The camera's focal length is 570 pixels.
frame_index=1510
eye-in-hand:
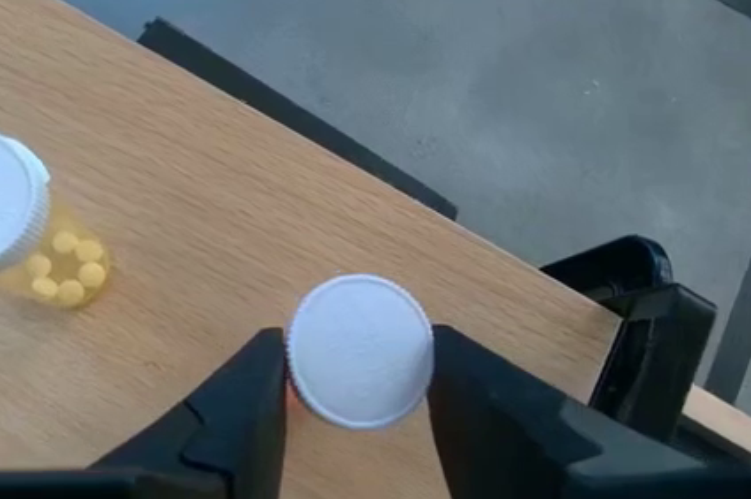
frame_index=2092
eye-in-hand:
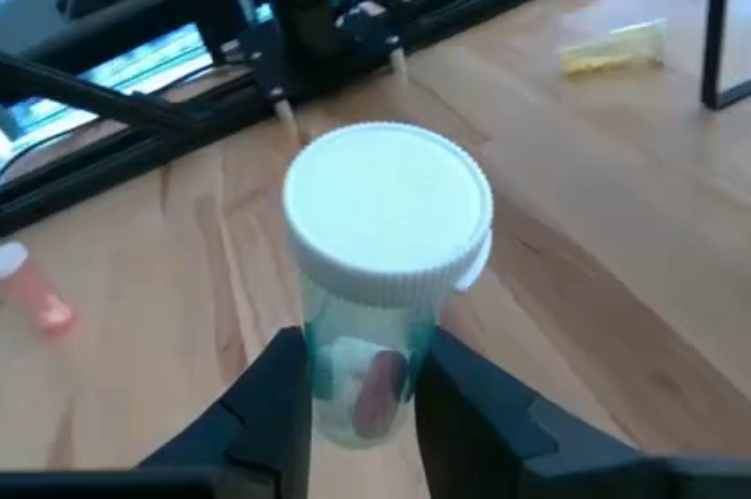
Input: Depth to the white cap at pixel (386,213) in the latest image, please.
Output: Roughly 2.5 inches from the viewpoint.
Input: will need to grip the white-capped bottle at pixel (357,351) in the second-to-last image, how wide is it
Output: Probably around 1.0 inches.
